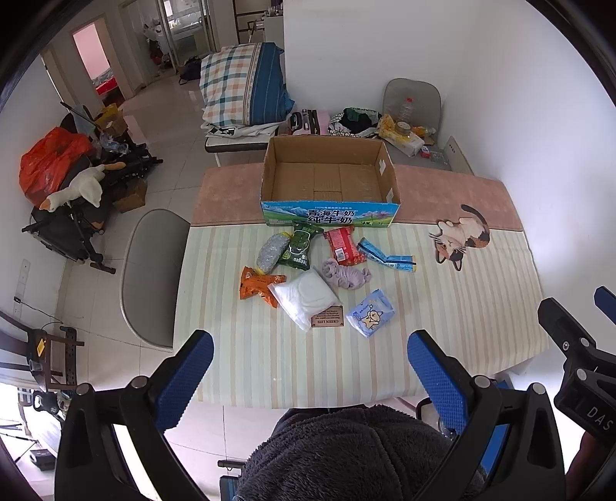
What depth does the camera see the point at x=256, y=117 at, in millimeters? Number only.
1099
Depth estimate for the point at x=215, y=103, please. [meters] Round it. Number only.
1.03
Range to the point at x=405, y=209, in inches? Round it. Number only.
26
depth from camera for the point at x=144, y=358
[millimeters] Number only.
1082
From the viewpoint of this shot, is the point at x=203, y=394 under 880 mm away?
Yes
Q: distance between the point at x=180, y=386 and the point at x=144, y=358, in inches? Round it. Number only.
58
